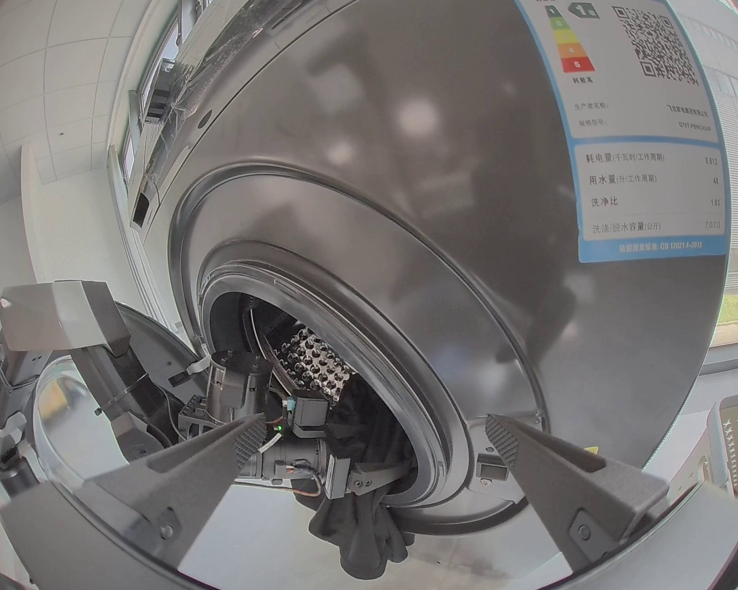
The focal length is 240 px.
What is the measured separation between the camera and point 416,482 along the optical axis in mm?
170

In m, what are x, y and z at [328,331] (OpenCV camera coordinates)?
(-0.024, 0.021, 0.135)

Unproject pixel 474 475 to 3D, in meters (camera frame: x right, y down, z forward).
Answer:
(0.075, 0.129, 0.133)

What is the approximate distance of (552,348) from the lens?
0.074 metres

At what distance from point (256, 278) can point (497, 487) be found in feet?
0.747

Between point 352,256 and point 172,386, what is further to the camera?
point 172,386

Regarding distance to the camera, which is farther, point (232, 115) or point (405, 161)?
point (232, 115)

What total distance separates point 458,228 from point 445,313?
0.035 m

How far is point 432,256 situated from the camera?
3.38 inches

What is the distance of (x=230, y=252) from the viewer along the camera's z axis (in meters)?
0.165

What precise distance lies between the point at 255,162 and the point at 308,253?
0.058 metres

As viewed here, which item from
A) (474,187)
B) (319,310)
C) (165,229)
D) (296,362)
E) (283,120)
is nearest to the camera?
(474,187)

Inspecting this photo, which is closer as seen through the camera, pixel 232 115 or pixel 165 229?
pixel 232 115

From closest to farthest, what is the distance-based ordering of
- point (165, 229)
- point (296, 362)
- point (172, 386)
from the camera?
1. point (165, 229)
2. point (172, 386)
3. point (296, 362)

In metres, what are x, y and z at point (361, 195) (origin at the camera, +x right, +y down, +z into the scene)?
(-0.003, -0.039, 0.089)

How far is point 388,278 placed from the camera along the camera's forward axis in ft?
0.336

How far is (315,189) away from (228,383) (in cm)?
15.2

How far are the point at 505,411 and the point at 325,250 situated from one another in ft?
0.394

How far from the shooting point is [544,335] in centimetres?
7.4

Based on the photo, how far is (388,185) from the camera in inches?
3.22

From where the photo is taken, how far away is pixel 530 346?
0.079 m

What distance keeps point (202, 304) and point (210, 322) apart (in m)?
0.026

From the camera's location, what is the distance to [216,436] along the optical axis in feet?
0.209
